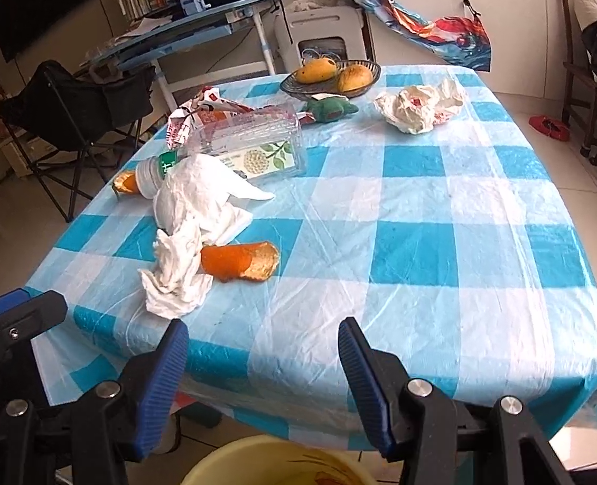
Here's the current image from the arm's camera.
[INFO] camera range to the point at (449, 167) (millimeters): 255
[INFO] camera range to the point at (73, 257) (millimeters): 268
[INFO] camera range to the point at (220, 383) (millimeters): 194
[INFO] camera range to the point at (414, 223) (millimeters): 217
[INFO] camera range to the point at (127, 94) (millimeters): 967
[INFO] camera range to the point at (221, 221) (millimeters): 244
